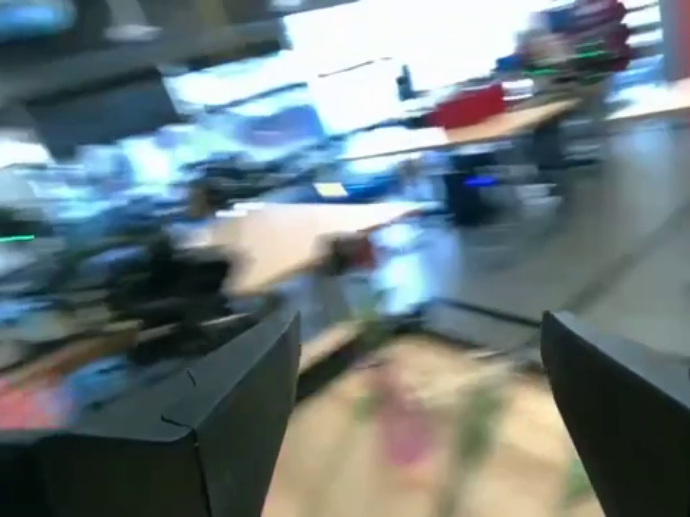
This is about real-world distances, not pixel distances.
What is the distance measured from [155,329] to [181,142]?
4.218m

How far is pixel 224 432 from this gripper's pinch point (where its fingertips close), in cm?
5.6

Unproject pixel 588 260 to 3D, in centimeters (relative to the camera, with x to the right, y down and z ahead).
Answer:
(140.6, 1.2, 257.5)

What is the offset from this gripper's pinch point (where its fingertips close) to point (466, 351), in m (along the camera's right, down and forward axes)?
(0.185, 0.139, 0.669)

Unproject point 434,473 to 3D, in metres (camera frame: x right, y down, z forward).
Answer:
(0.112, 0.265, 0.569)

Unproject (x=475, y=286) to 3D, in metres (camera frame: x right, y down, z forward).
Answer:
(0.797, 0.170, 2.802)

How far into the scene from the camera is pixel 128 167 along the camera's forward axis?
13.978ft

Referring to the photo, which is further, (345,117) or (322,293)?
(345,117)

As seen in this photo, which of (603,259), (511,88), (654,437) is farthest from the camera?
(511,88)

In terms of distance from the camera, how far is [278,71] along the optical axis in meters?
4.530

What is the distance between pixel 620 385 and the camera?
74 mm

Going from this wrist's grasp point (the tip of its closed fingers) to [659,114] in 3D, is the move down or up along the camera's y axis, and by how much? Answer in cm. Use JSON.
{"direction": "up", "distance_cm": 61.5}

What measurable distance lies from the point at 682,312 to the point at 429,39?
3301 millimetres

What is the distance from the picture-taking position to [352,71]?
452.8 cm

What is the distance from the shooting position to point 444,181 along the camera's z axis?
3.714 m

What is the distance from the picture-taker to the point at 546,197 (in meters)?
3.366

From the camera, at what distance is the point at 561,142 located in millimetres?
3366

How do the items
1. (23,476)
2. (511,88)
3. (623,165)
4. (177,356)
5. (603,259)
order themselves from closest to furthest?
(23,476)
(177,356)
(603,259)
(511,88)
(623,165)

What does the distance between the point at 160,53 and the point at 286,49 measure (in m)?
1.116

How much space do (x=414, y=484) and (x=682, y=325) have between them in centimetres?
182.1

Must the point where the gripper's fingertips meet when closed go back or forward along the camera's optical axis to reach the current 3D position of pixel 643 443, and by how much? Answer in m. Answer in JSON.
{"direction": "back", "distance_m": 0.038}

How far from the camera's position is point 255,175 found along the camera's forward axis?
4.180 metres

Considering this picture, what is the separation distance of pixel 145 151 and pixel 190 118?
48.9 cm

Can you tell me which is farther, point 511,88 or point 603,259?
point 511,88

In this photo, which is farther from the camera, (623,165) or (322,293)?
(623,165)

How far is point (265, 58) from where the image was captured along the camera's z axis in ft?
14.734

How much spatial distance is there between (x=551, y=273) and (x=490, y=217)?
3.533ft
